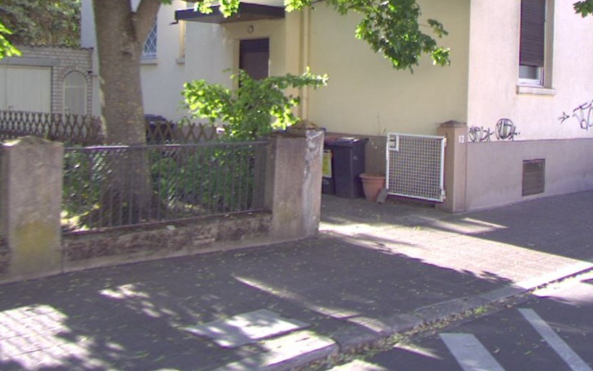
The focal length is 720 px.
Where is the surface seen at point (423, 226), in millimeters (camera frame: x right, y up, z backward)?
(1575, -473, -9015)

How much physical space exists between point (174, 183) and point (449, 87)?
4.90 meters

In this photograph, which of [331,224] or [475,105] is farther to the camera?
[475,105]

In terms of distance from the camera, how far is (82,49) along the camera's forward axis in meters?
17.4

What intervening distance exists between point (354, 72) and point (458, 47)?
2.00 metres

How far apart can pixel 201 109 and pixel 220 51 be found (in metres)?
4.79

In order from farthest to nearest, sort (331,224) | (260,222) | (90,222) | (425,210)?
(425,210) > (331,224) > (260,222) > (90,222)

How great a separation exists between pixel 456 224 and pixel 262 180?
9.53ft

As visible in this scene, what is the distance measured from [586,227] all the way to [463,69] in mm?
2680

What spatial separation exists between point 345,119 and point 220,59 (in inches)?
118

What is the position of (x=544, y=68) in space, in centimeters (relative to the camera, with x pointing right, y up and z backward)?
(429, 196, -1239)

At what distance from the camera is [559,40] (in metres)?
12.3

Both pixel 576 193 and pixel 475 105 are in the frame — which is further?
pixel 576 193

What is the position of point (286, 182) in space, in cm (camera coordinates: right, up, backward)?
(-11, 3, -779)

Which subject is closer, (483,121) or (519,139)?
(483,121)

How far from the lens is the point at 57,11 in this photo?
75.8ft

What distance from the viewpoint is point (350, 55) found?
1193 centimetres

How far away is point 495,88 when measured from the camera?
10.9 meters

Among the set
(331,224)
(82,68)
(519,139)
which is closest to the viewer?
(331,224)

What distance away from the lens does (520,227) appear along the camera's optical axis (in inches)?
374

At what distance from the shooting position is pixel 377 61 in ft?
37.9

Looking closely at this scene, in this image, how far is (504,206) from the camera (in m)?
10.8

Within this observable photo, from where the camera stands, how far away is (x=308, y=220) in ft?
26.5
